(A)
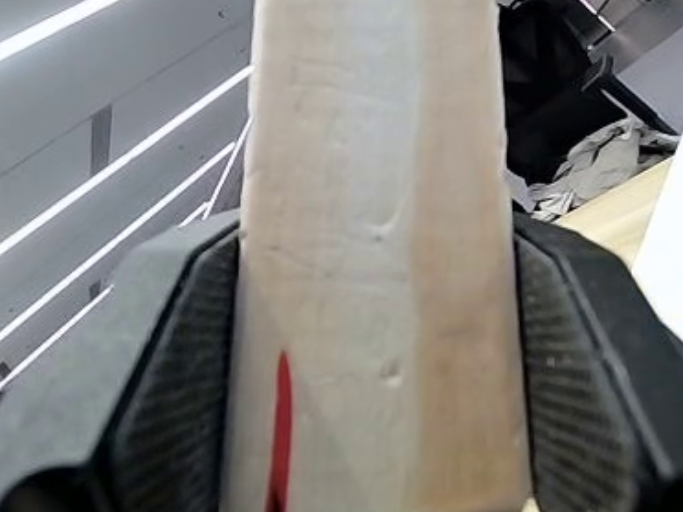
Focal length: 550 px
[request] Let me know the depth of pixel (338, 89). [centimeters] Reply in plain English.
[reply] About 8.0 centimetres from the camera.
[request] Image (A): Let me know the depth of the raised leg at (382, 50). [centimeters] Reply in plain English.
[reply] Close to 8.0 centimetres.
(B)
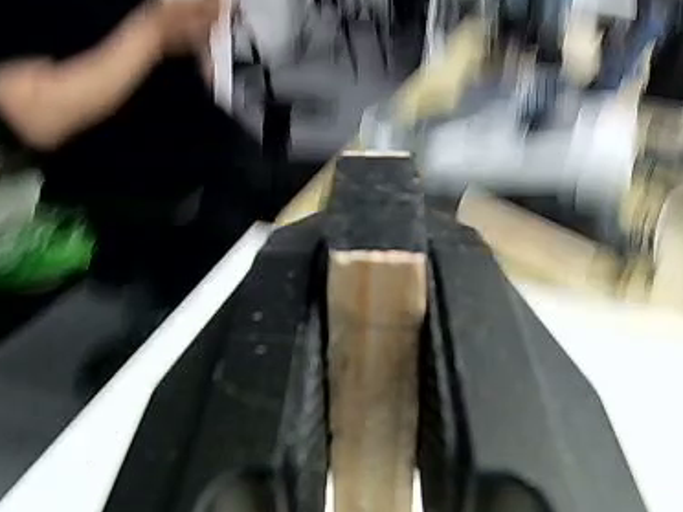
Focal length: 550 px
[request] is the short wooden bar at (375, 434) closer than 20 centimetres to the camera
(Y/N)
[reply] Y
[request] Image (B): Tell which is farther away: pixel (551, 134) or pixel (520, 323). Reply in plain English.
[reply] Pixel (551, 134).
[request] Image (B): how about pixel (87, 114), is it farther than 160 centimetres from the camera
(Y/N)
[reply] N
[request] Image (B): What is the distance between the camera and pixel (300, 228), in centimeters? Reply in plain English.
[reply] About 8.8 centimetres.
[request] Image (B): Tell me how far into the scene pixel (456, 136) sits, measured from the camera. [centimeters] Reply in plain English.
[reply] Depth: 61.6 centimetres.
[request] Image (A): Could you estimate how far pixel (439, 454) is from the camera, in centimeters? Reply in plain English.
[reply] The depth is 7.3 centimetres.
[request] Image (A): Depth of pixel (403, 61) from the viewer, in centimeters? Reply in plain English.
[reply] Approximately 8.0 centimetres.
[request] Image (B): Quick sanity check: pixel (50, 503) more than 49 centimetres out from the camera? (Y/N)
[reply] N
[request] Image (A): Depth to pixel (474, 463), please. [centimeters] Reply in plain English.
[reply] 7.2 centimetres or so.
